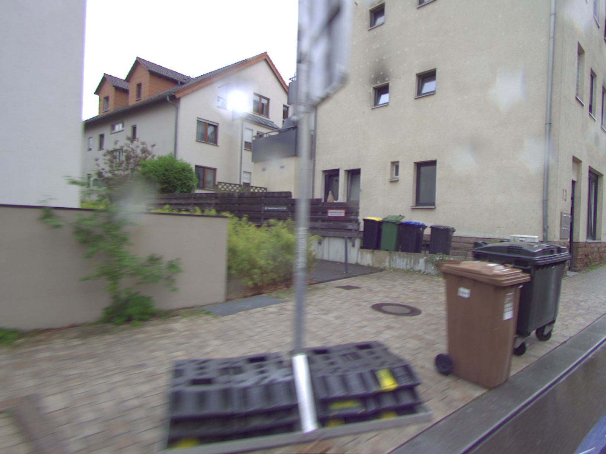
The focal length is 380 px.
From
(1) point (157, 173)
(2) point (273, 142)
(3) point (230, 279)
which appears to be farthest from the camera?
(1) point (157, 173)

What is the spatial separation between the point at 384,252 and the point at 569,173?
520 cm

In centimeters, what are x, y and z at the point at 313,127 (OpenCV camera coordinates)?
(8, -72, 279)

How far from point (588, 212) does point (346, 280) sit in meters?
10.7

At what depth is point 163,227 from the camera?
5.36 metres

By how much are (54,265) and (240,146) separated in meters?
19.9

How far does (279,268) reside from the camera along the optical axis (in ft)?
23.5

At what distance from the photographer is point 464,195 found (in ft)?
35.7

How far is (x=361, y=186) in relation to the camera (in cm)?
1380

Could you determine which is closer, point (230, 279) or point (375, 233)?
point (230, 279)

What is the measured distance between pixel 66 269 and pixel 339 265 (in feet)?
23.3

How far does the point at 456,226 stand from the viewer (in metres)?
11.1

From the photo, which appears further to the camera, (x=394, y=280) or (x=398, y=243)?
(x=398, y=243)

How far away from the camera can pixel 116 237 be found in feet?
15.9

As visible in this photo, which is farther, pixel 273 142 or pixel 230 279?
pixel 273 142

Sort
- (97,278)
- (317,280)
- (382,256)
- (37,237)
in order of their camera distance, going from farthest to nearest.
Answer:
(382,256) → (317,280) → (97,278) → (37,237)

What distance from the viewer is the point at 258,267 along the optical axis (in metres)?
6.70

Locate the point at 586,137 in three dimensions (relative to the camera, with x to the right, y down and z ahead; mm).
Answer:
(8335, -2536, 10655)

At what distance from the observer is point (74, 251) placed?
4661mm

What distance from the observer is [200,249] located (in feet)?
18.8

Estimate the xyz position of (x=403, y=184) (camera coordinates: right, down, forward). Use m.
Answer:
(3.39, -1.39, 12.46)

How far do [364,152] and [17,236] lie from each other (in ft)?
36.9

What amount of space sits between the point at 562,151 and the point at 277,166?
34.3ft
